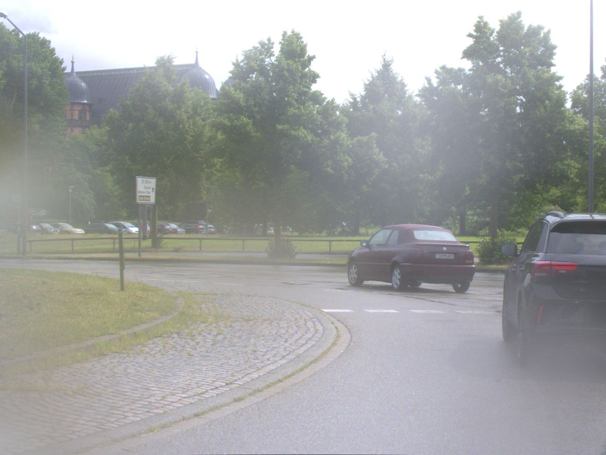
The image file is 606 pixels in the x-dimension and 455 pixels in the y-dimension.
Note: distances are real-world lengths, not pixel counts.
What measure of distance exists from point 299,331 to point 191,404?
5771 mm

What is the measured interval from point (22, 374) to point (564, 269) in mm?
5115

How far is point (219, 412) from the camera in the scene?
374 inches

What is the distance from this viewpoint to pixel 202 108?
64.5 m

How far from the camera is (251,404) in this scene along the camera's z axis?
10.1m

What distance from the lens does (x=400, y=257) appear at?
27177 millimetres

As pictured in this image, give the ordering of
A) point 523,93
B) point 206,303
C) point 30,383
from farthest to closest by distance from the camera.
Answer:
point 523,93 > point 206,303 > point 30,383

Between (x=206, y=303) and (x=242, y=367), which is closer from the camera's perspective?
(x=242, y=367)

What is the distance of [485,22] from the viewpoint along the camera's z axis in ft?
153

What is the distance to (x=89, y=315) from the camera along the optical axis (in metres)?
15.1

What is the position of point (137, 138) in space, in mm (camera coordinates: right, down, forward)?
(-8375, -4470, 65688)

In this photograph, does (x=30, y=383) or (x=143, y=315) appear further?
(x=143, y=315)

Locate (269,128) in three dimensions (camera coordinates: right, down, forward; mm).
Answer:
(-1354, -3978, 52377)

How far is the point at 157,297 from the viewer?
17916mm

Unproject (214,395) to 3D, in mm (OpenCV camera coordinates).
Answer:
(-676, 1273, 9915)

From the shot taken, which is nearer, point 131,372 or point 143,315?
point 131,372

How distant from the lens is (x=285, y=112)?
52806 mm

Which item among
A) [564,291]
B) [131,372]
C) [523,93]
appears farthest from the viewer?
[523,93]

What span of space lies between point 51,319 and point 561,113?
3321 centimetres

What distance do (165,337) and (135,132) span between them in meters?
52.1

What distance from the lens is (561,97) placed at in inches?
1799

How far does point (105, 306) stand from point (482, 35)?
106ft

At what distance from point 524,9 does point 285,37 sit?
1098 cm
